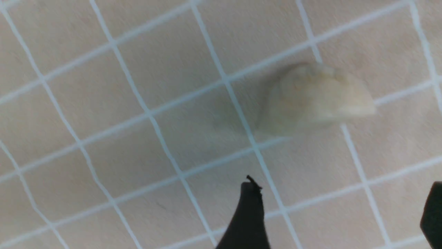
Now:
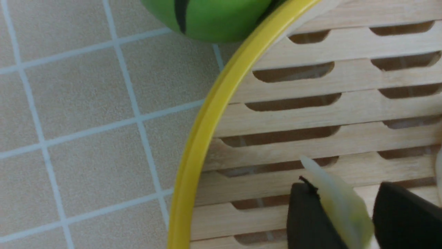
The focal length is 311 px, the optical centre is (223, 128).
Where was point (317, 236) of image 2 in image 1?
on the gripper
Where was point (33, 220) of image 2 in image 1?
out of view
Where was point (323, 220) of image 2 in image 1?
on the gripper
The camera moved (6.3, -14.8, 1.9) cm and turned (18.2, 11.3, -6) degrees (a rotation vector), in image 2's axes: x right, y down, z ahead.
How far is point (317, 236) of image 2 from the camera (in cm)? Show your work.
Match in image 1: it moves with the camera, so can't triangulate
Estimated depth ~ 8.5 cm
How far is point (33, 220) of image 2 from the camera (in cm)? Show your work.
Match in image 1: out of view, so can't triangulate
Estimated depth ~ 15.8 cm
